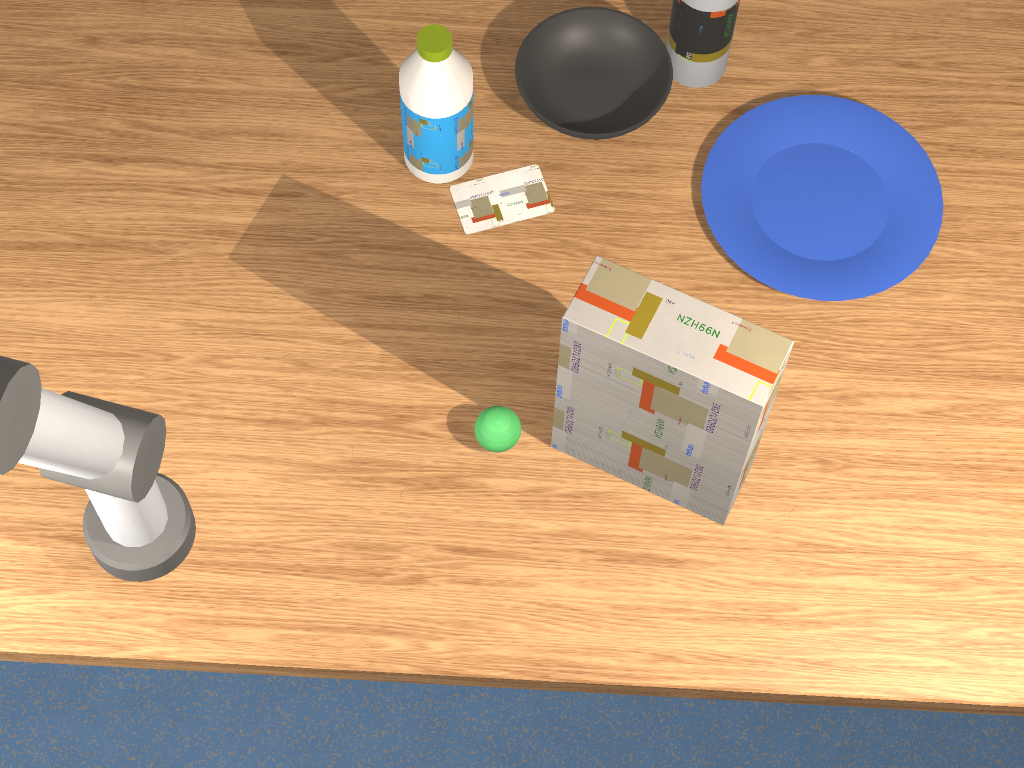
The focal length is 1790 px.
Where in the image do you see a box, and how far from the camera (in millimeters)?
(664, 388), 1340 millimeters

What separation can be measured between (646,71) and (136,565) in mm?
665

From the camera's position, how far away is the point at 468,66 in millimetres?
1550

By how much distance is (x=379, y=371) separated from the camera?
5.123 feet

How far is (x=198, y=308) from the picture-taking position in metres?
1.586

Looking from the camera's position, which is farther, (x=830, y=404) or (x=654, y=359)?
(x=830, y=404)

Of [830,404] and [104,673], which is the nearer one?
[830,404]

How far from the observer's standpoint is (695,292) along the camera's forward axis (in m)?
1.601

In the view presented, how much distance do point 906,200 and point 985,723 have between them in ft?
3.214

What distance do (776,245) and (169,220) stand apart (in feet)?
1.811

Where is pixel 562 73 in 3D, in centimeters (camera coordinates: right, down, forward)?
(4.8, -29.5, 169.9)

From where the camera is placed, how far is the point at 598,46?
1.706 m

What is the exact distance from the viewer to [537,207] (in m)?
1.637

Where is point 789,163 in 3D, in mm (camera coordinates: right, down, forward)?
(258, -205, 1658)

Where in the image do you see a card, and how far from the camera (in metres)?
(501, 199), 1.640 metres

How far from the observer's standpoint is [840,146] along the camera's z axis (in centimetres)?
166.7

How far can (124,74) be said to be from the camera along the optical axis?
5.562 ft

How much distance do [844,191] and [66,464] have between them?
0.783 metres

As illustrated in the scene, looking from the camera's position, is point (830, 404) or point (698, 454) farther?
point (830, 404)
